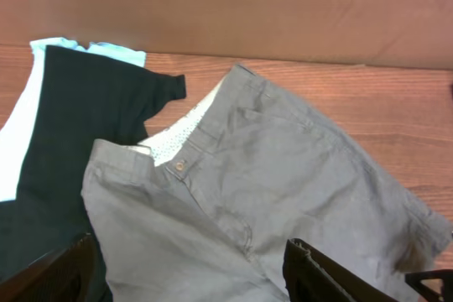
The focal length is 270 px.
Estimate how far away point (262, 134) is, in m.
0.537
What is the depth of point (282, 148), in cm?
53.2
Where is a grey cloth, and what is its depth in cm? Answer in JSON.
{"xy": [270, 179], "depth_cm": 51.4}
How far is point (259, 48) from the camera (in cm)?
55.2
